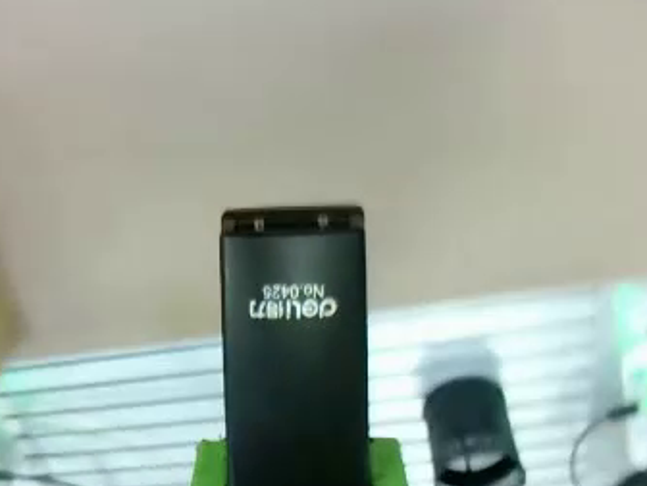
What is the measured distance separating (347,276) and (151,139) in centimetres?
26.2

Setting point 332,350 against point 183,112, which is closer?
point 332,350

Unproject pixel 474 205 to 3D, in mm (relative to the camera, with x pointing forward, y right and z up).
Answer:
(390, 85, 22)

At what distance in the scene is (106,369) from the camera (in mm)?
628

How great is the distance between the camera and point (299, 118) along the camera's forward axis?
1.202 feet

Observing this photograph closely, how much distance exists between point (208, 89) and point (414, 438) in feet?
1.437

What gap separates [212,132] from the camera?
369 millimetres

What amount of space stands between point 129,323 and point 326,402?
32.1 centimetres

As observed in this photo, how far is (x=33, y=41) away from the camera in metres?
0.341

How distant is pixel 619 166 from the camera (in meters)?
0.377

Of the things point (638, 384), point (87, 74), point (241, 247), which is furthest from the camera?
point (638, 384)

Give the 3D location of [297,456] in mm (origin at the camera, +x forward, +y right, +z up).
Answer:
(133, -5, -41)

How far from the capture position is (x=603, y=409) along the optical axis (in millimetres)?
622

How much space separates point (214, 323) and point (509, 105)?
21.8cm

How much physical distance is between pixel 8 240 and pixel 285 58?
202mm

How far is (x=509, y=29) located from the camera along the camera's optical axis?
1.121 ft

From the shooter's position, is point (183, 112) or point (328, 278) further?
point (183, 112)

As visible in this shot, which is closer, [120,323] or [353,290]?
[353,290]

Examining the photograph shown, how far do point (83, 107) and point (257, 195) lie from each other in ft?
0.353

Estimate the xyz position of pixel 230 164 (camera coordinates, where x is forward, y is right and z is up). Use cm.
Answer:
(37.8, -5.0, 4.3)

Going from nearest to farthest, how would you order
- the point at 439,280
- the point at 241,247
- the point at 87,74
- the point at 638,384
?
1. the point at 241,247
2. the point at 87,74
3. the point at 439,280
4. the point at 638,384

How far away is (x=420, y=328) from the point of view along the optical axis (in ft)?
1.982

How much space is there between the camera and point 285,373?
0.134 meters
